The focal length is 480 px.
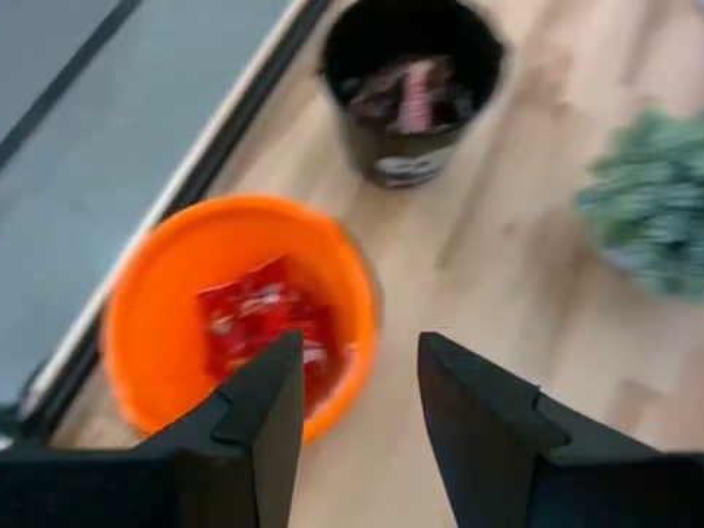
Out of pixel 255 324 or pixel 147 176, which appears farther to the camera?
pixel 147 176

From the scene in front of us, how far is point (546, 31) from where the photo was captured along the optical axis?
20.88 inches

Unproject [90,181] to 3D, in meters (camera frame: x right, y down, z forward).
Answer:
(-0.805, -0.255, 1.404)

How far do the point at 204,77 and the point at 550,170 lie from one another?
1363 mm

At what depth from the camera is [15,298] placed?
50.23 inches

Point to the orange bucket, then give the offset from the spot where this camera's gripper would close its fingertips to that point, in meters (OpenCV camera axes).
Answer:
(238,317), offset (-0.091, 0.021, 0.253)

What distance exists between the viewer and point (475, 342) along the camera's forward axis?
0.419 metres

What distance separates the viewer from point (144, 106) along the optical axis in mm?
1498

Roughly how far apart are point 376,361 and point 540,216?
8.16 inches

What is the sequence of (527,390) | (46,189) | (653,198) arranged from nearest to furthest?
(527,390), (653,198), (46,189)

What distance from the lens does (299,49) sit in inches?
20.46

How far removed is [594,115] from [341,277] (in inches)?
13.53

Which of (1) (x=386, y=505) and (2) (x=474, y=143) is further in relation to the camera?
(2) (x=474, y=143)

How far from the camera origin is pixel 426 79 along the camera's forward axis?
1.352 feet

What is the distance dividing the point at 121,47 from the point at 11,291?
2.939 feet

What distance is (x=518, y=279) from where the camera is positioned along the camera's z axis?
0.437 metres

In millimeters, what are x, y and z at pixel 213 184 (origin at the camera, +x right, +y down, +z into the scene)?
(-138, -79, 466)

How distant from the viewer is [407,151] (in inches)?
15.05
